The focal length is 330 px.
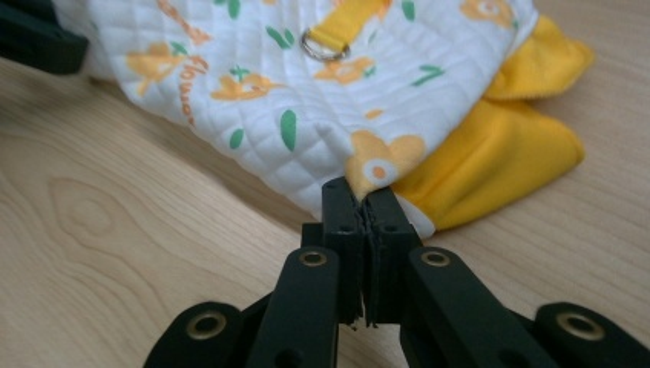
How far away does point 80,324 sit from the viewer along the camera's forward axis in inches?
4.61

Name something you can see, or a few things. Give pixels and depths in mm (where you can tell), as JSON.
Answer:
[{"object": "small metal ring", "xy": [324, 45]}, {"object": "yellow sleeve", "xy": [489, 157], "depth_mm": 102}]

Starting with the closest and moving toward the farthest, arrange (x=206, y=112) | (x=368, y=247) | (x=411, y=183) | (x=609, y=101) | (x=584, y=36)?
(x=368, y=247), (x=411, y=183), (x=206, y=112), (x=609, y=101), (x=584, y=36)

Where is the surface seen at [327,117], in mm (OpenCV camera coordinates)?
(1, -21, 106)

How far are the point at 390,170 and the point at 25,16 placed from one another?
175 millimetres

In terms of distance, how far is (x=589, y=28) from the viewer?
7.37 inches

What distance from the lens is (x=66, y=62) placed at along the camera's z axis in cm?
15.8

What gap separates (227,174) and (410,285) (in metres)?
0.10

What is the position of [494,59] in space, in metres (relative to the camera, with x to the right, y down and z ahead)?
(0.061, -0.045, 0.118)

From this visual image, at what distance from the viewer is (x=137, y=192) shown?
5.76 inches

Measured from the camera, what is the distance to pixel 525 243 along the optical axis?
0.405 feet

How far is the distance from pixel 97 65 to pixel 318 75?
0.367 feet

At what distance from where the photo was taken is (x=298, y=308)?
0.185 ft

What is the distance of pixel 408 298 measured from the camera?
0.07 meters

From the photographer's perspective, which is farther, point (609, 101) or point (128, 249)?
point (609, 101)

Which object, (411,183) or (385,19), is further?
(385,19)

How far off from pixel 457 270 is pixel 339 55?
0.14 metres

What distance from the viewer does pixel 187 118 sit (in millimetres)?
134
